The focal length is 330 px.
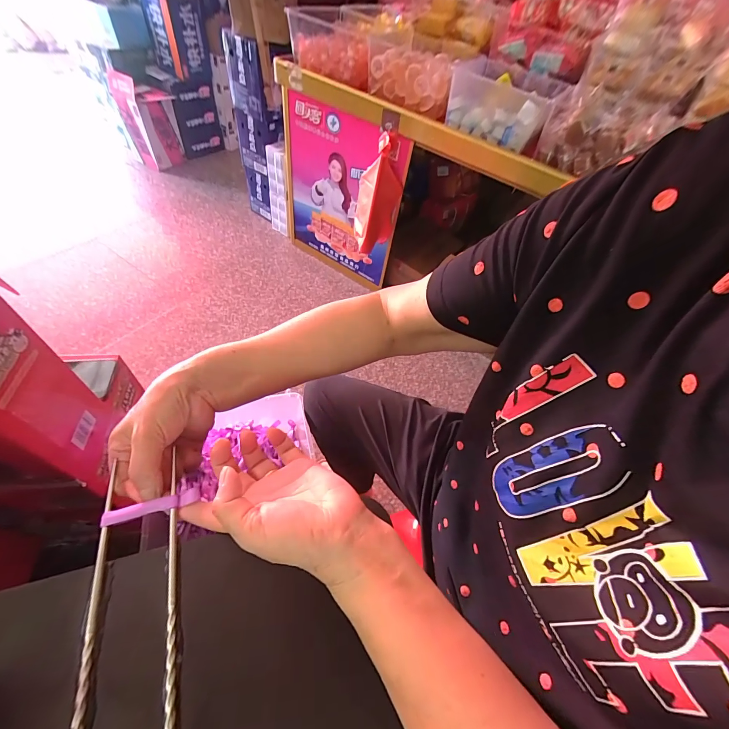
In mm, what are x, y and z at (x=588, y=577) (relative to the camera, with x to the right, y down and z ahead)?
(145, 137, 213)

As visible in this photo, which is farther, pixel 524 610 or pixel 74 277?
pixel 74 277

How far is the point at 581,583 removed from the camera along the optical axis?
0.704 feet

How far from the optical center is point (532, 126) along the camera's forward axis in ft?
3.275

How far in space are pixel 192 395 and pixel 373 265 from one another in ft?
4.499

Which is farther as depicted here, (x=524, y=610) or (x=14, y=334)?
(x=14, y=334)

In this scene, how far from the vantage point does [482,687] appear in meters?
0.190

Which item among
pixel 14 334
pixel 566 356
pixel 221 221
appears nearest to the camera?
pixel 566 356

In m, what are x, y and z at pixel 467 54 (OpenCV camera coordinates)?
(0.384, -1.157, 1.230)

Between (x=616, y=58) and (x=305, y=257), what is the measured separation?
1.413 m

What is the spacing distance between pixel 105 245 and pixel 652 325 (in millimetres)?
2152

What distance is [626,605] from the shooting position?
0.624 feet

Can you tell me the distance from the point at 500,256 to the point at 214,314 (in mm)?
1412

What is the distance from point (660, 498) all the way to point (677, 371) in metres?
0.068

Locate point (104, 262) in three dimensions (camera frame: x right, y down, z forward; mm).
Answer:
(-1260, -496, 1595)

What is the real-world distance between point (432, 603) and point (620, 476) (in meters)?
0.143

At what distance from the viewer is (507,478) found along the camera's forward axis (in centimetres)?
26.3

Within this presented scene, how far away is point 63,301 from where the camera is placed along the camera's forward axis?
1.423 m

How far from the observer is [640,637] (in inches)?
6.97

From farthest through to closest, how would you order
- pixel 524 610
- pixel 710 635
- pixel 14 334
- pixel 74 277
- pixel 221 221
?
pixel 221 221
pixel 74 277
pixel 14 334
pixel 524 610
pixel 710 635

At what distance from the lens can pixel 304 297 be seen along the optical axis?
5.142 feet

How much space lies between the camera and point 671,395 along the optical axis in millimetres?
170

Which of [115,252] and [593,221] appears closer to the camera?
[593,221]
